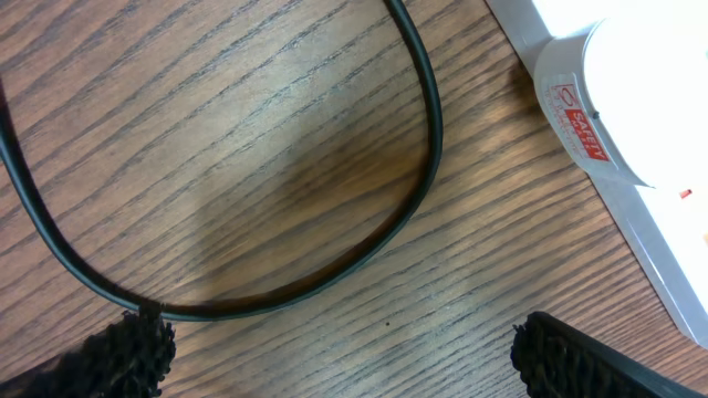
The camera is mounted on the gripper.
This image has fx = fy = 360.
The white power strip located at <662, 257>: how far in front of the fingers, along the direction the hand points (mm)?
41mm
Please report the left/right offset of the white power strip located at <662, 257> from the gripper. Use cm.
12cm to the right
